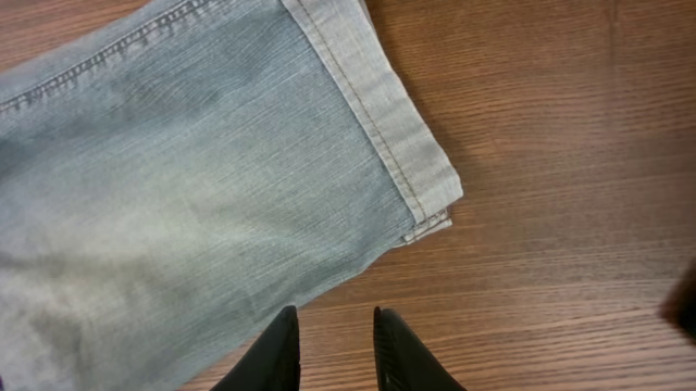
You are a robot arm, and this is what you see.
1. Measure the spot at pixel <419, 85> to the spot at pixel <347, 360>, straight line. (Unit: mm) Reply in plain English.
The segment joining the spot at pixel <419, 85> and the spot at pixel <347, 360> has a length of 196 mm.
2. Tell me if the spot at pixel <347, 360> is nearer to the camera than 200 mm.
no
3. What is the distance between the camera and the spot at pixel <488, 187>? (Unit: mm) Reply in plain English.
The distance from the camera to the spot at pixel <488, 187> comes out to 231 mm.
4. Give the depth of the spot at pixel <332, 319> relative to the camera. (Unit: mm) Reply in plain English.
The depth of the spot at pixel <332, 319> is 249 mm.
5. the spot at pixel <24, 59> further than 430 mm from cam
no
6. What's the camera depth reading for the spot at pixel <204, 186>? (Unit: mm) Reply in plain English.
In camera coordinates, the spot at pixel <204, 186> has a depth of 238 mm.
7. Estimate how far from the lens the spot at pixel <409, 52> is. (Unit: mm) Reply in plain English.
Relative to the camera, the spot at pixel <409, 52> sits at a depth of 221 mm.
